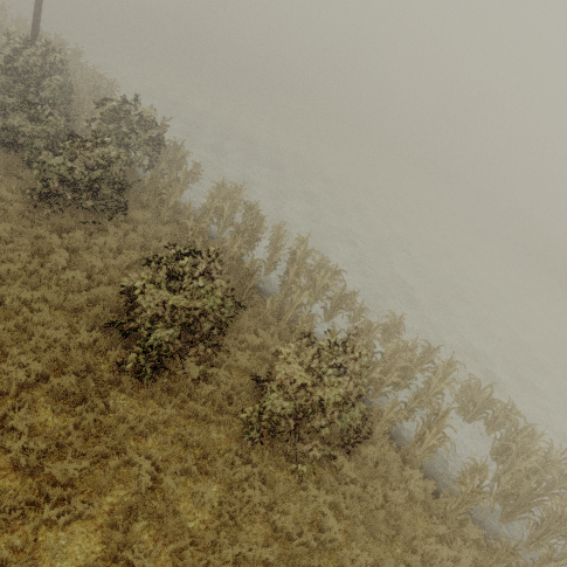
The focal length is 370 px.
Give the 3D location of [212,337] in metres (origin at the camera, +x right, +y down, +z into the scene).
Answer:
(-1.83, 1.36, 9.93)

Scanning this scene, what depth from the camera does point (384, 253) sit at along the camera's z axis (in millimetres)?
22737

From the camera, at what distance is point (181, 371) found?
8926 millimetres

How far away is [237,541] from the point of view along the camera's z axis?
671cm

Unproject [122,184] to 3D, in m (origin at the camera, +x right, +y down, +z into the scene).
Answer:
(-5.10, -3.20, 12.05)

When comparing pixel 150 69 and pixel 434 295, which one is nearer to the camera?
pixel 434 295

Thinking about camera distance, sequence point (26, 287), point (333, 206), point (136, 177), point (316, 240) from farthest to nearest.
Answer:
1. point (333, 206)
2. point (316, 240)
3. point (136, 177)
4. point (26, 287)

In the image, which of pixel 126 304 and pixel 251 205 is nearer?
pixel 126 304

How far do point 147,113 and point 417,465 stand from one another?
15.5 meters

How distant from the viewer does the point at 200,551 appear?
668 cm

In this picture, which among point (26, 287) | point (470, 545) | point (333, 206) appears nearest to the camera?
point (470, 545)

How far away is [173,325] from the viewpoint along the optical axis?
8.47 m

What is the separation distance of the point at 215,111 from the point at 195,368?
33553 millimetres

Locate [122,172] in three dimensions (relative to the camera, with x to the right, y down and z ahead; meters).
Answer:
(-5.30, -3.72, 12.51)

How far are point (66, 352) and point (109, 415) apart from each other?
1724mm

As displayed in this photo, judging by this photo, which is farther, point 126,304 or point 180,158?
point 180,158

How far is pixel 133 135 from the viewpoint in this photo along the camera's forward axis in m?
15.1

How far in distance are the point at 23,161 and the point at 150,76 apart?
29202 millimetres

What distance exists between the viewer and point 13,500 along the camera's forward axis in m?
6.28
